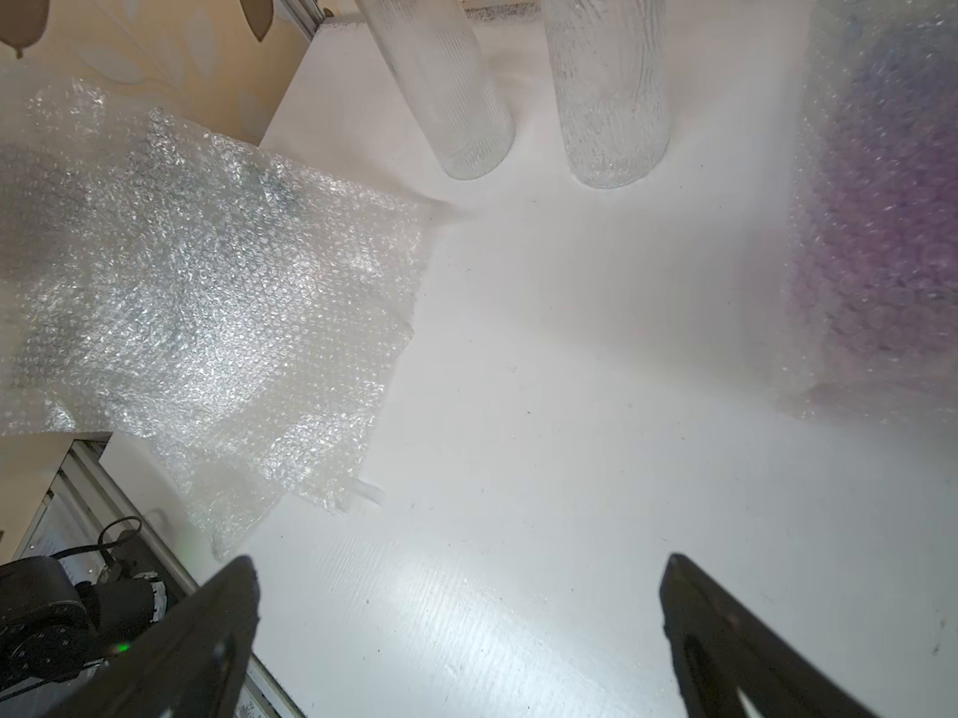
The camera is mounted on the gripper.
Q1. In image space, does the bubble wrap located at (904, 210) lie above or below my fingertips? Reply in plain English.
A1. The bubble wrap located at (904, 210) appears above the fingertips in the frame.

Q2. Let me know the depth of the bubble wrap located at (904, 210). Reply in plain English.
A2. It's roughly 18 centimeters from the lens.

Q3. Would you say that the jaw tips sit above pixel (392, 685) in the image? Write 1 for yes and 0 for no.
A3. 1.

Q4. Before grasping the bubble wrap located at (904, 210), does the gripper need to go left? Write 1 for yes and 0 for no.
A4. 0

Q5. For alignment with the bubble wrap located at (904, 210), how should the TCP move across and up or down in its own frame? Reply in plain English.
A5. The gripper should go 21 centimeters to the right and 6 centimeters up.

